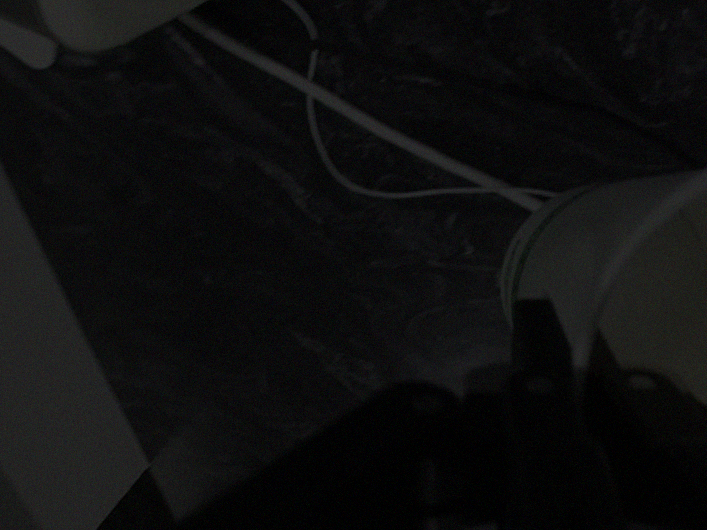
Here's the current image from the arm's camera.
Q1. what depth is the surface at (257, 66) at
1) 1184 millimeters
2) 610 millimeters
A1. 2

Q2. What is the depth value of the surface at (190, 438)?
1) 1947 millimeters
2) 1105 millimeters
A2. 2

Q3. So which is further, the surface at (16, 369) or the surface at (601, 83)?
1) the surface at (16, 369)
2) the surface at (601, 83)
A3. 1

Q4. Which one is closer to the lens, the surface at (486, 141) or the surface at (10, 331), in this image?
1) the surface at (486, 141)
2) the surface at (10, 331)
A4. 1

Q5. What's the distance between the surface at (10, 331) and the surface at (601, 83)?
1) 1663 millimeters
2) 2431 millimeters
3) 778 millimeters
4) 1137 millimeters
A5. 3

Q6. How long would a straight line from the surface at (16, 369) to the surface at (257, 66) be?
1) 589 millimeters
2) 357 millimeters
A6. 1

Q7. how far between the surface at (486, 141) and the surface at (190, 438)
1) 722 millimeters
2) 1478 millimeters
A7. 1

